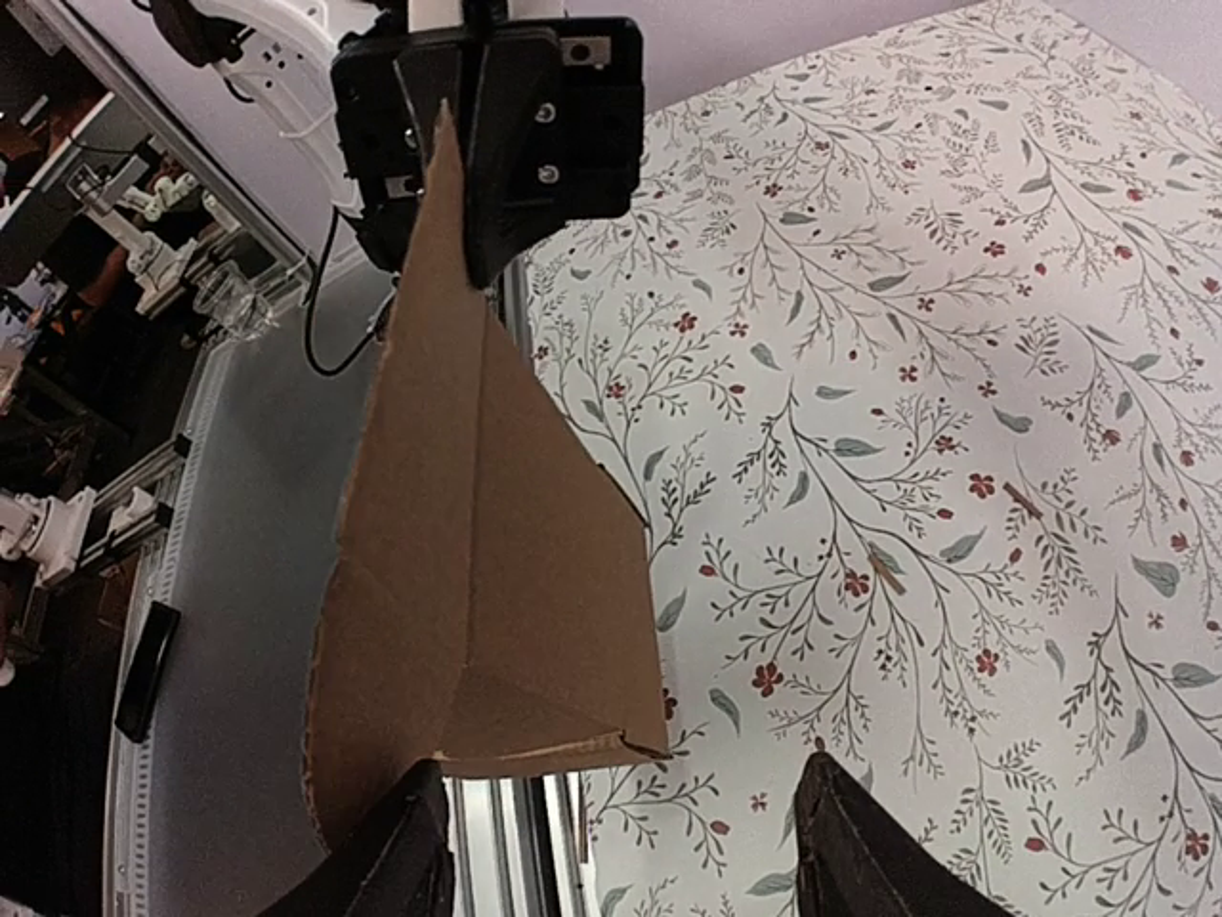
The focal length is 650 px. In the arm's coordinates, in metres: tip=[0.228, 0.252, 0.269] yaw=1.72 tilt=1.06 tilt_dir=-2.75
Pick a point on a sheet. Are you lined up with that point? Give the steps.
Sheet: pixel (888, 352)
Spot straight below the gripper: (819, 804)
Offset right in the picture ~ 0.092 m
Offset up in the picture ~ 0.273 m
Picture right, in the arm's axes = (cos(yaw), sin(yaw)) = (cos(1.72), sin(1.72)) = (-0.149, 0.989)
Picture up, in the arm's axes = (-sin(yaw), cos(yaw)) = (-0.989, -0.149)
Move = offset right * picture right + offset up * picture up = 0.092 * (-0.149, 0.989) + 0.273 * (-0.989, -0.149) = (-0.284, 0.050) m
New position = tip + move = (0.228, 0.252) + (-0.284, 0.050) = (-0.056, 0.302) m
Length of the move = sqrt((-0.284)**2 + 0.050**2) = 0.288 m
Lined up (within 0.02 m)? 0.288 >= 0.02, so no
